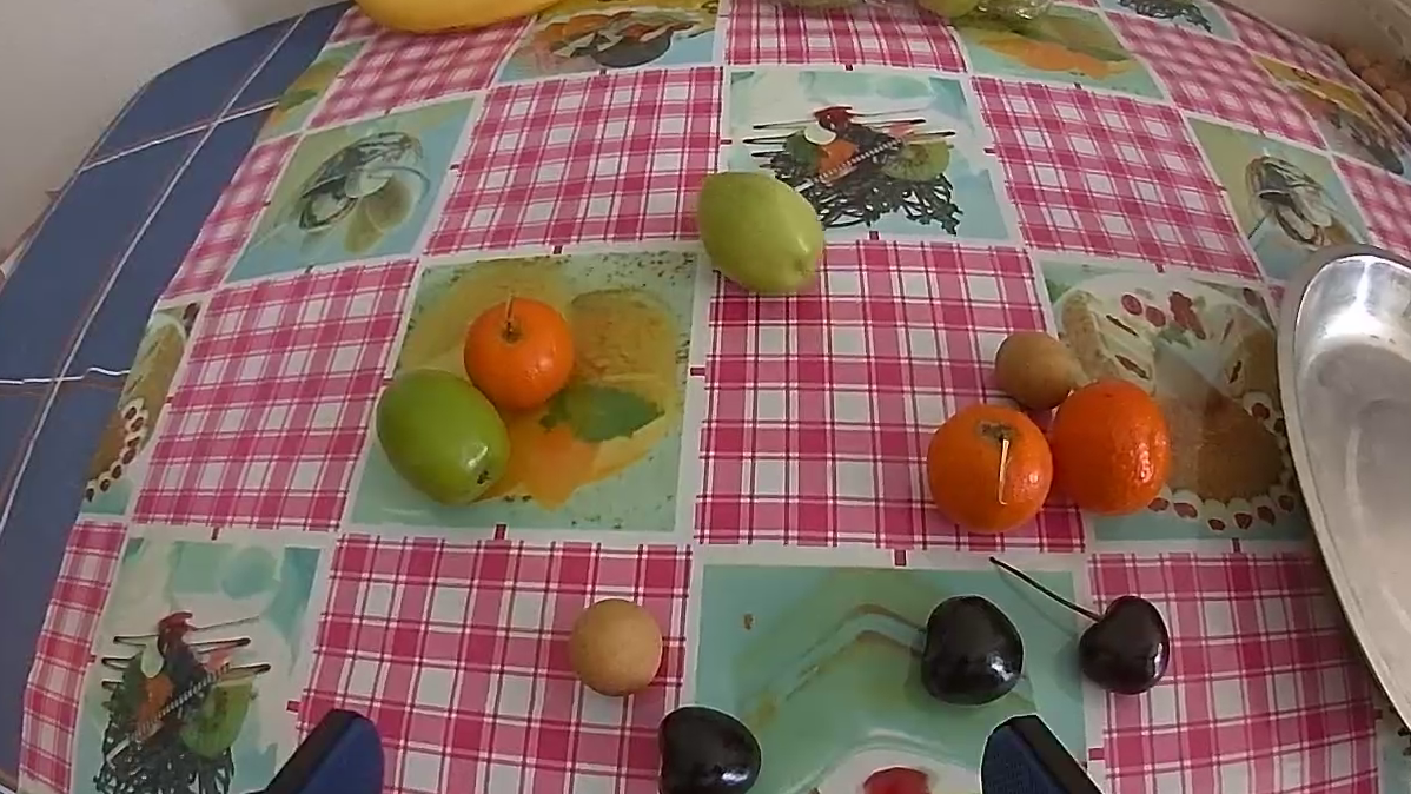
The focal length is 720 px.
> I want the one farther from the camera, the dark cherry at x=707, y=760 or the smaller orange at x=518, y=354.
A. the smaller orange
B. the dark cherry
A.
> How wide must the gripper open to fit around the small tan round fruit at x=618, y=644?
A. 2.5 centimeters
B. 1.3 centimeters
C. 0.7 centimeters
A.
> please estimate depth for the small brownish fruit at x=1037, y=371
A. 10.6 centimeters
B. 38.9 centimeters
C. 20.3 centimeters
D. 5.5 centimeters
C.
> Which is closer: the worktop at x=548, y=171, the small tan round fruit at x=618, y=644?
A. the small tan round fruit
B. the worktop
A.
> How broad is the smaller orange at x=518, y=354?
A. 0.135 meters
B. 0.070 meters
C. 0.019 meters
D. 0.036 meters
D.
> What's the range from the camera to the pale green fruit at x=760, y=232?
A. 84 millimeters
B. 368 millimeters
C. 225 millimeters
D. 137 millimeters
C.
